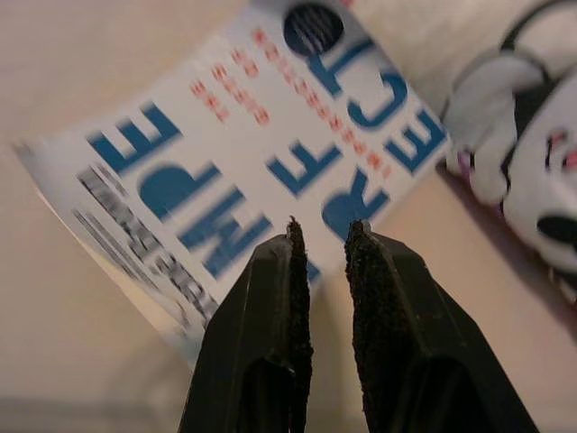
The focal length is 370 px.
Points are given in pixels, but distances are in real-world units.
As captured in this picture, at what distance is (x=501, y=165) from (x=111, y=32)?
0.272m

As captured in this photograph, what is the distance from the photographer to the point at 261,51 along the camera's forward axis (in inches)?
8.01

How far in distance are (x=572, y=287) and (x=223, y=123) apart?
187mm

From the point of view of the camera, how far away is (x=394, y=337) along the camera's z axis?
0.067 metres

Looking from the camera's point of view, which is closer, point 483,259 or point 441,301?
point 441,301

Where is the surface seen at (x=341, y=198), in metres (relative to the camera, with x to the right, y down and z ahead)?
(0.027, -0.008, 0.190)

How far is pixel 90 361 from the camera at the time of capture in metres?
0.163

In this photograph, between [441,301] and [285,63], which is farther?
[285,63]

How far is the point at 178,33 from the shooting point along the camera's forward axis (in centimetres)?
26.6

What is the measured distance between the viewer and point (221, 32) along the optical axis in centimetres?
19.9

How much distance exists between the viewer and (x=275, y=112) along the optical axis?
19.8cm

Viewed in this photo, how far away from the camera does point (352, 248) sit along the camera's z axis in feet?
0.361

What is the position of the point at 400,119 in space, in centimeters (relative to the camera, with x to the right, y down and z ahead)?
(6.5, -5.3, 20.9)

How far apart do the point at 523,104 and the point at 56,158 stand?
0.715ft

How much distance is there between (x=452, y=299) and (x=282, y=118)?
0.149m

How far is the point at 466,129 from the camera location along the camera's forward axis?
7.66 inches

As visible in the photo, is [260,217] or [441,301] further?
[260,217]

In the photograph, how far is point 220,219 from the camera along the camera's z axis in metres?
0.174

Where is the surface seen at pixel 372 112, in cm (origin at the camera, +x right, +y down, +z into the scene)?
(4.8, -5.7, 20.7)

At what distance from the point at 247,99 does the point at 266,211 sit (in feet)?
0.211

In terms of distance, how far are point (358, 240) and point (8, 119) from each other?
9.26 inches
